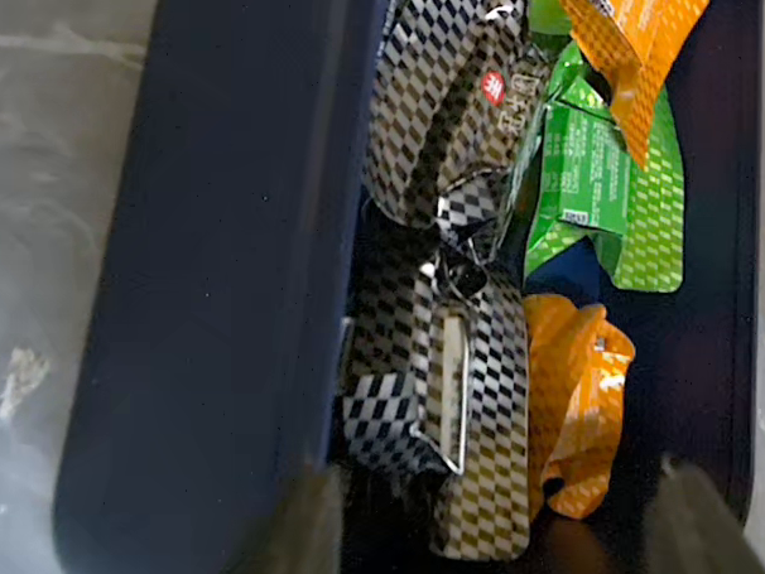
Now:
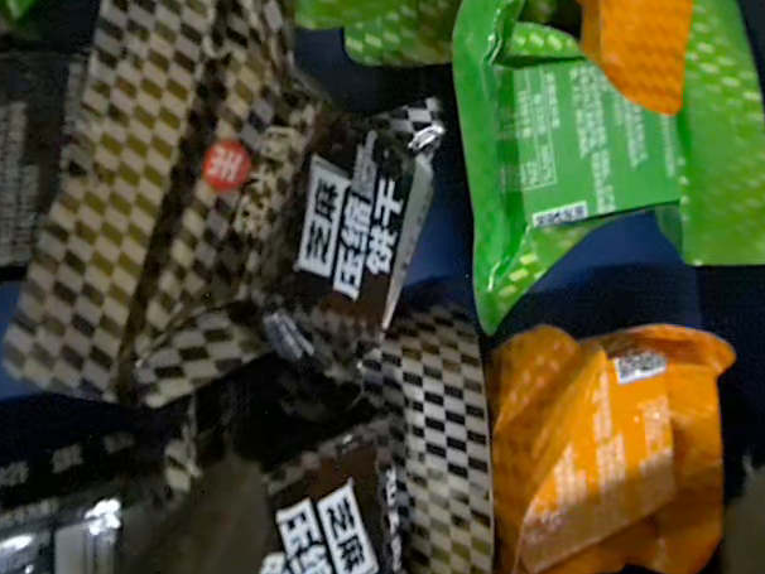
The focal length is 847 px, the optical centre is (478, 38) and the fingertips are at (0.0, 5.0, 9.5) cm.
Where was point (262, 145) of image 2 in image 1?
[513, 83]
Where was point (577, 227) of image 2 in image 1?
[576, 231]
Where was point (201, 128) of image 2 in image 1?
[477, 61]
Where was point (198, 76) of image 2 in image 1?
[474, 29]
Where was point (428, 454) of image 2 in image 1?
[490, 356]
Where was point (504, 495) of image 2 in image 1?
[535, 398]
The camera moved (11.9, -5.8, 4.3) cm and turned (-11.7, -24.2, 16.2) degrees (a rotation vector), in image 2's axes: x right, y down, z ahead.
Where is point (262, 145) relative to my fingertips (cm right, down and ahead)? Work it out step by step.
Same point in image 1: (513, 83)
Lens distortion: small
Without the rotation = (513, 83) rotated by (11.7, 24.2, -16.2) degrees = (887, -165)
Shift in x = 887 - 262 = 625 px
Pixels from centre = 887 - 478 = 409 px
Depth = (focal length * move right - pixels from centre * move ahead) / shift = (847 * 11.9 - 409 * 4.3) / 625 = (10079.3 - 1758.7) / 625 = 8320.6 / 625 = 13.3 cm
Right of the camera = (x - centre x) * depth / focal length = (262 - 478) * 13.3 / 847 = -3.4 cm
Down from the camera = (y - centre y) * depth / focal length = (145 - 38) * 13.3 / 847 = 1.7 cm
From the fingertips = (right, down, depth) - fingertips = (-3.4, 1.7, 13.3) - (0.0, 5.0, 9.5) = (-3.4, -3.3, 3.8) cm
Between the fingers? no
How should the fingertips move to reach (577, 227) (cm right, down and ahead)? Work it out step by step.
Same point in image 1: (576, 231)
Lens distortion: small
Without the rotation = (576, 231) rotated by (11.7, 24.2, -16.2) degrees = (1007, -24)
Shift in x = 1007 - 577 = 430 px
Pixels from centre = 1007 - 478 = 529 px
Depth = (focal length * move right - pixels from centre * move ahead) / shift = (847 * 11.9 - 529 * 4.3) / 430 = (10079.3 - 2274.7) / 430 = 7804.6 / 430 = 18.2 cm
Right of the camera ≈ 2.1 cm
Down from the camera ≈ 3.8 cm
From the fingertips = (right, down, depth) - fingertips = (2.1, 3.8, 18.2) - (0.0, 5.0, 9.5) = (2.1, -1.2, 8.7) cm
Between the fingers? no
